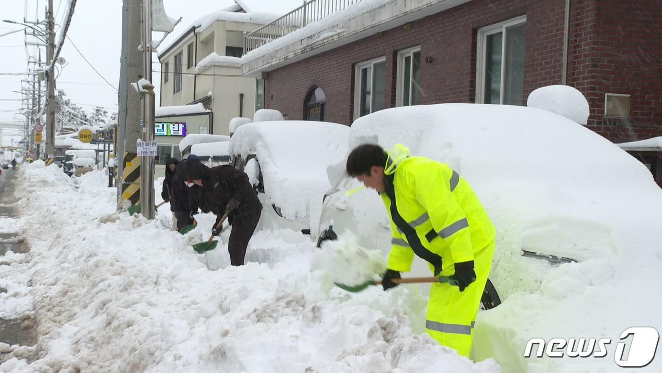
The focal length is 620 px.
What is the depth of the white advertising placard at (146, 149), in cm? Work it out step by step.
Edge pixels: (136, 148), (157, 148)
Real size ~ 33.3 cm
Size in the image = 157 - 136 = 21 px
Depth = focal length * real size / size in the image = 620 * 33.3 / 21 = 983.1 cm
